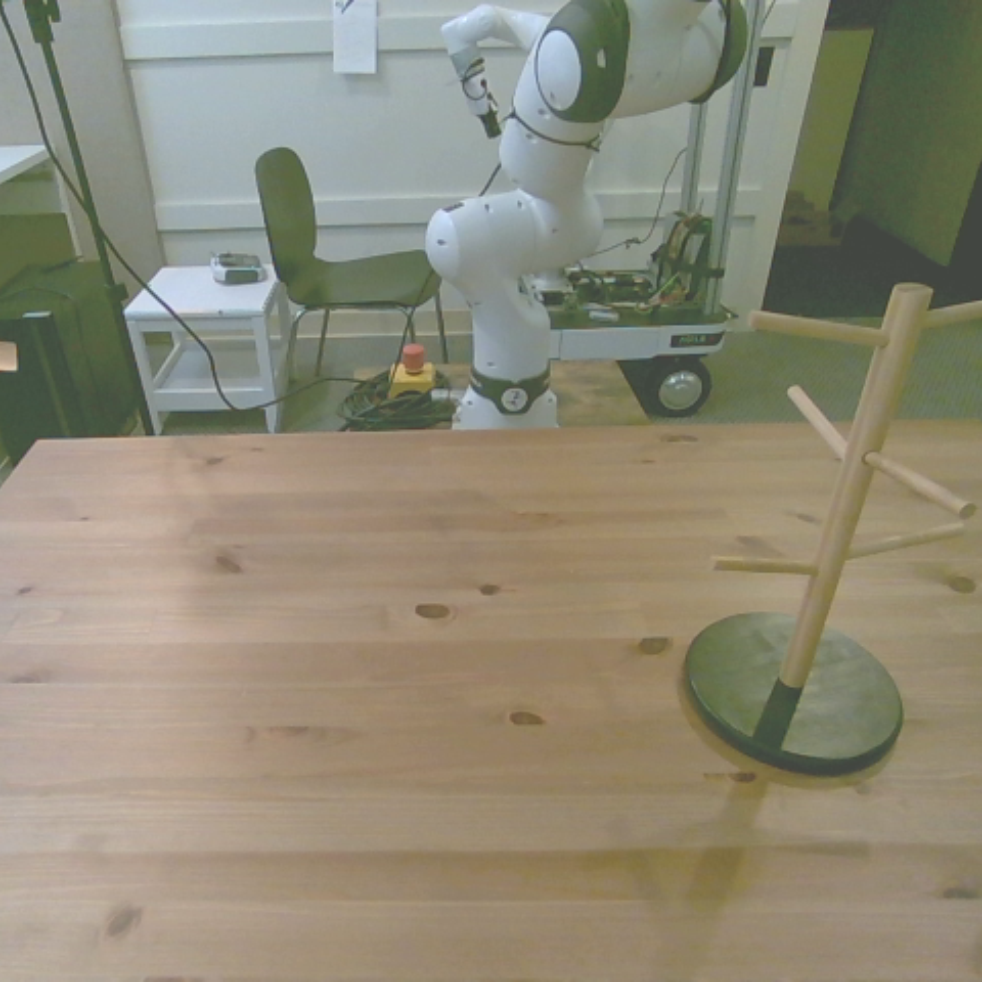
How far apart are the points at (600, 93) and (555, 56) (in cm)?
5.4
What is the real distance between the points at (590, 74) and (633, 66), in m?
0.04
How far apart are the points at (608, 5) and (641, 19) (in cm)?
3.4
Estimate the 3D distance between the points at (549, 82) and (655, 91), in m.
0.10
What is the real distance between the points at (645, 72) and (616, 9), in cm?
6.3
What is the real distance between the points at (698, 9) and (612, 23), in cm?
8.3
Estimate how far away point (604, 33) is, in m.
0.70
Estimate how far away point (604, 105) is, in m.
0.75
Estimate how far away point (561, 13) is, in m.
0.73
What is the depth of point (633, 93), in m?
0.75
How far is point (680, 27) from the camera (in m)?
0.72
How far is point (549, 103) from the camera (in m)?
0.77
